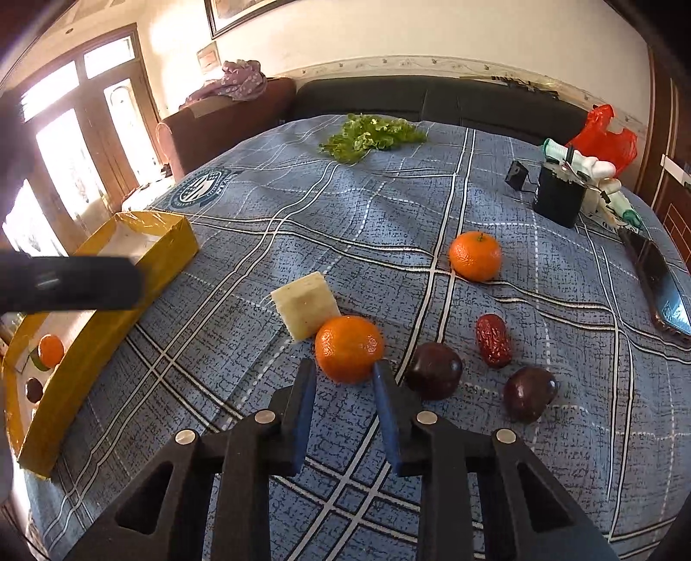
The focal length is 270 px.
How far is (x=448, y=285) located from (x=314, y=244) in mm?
108

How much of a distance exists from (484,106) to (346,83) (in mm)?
768

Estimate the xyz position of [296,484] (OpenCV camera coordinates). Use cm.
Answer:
(-2.1, 8.9, 10.2)

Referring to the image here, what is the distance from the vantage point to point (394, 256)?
0.19m

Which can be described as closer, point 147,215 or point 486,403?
point 486,403

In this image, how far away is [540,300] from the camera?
146mm

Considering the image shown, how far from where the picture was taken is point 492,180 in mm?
263

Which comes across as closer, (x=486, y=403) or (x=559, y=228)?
(x=486, y=403)

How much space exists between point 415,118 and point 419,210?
3.984 feet

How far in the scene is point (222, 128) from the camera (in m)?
1.11

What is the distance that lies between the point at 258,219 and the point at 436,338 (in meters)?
0.20

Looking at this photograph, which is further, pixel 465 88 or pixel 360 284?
pixel 465 88

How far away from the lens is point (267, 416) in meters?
0.08

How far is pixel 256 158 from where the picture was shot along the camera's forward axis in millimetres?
412

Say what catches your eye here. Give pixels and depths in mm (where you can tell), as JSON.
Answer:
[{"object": "black box", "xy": [559, 196], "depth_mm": 181}, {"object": "pale cut fruit chunk", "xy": [305, 304], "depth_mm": 140}, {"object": "red bag", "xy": [605, 138]}, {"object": "red date", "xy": [493, 340], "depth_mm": 121}, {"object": "phone", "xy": [661, 281]}]

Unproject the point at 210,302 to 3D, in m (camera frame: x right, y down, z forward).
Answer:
(-0.103, 0.003, 0.190)

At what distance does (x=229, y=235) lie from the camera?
253 millimetres

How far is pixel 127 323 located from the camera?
0.574ft
